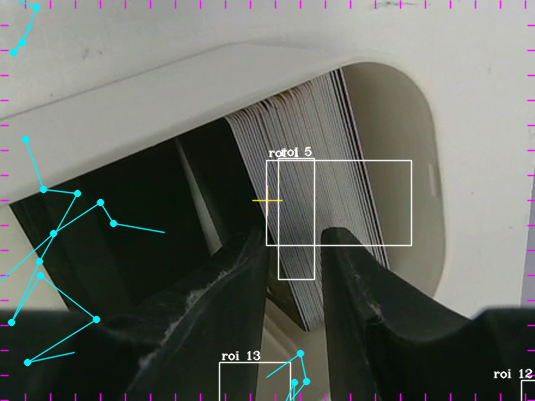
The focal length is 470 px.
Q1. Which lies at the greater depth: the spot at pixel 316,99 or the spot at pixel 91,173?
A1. The spot at pixel 91,173 is further.

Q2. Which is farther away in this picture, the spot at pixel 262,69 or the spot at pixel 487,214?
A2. The spot at pixel 487,214 is further.

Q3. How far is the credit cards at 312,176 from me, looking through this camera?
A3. It's about 138 millimeters away.

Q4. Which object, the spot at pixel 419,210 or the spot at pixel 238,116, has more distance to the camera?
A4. The spot at pixel 419,210 is farther.

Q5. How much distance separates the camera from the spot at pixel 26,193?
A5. It's roughly 93 millimeters from the lens.

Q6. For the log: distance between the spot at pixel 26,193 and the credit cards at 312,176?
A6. Looks like 75 millimeters.

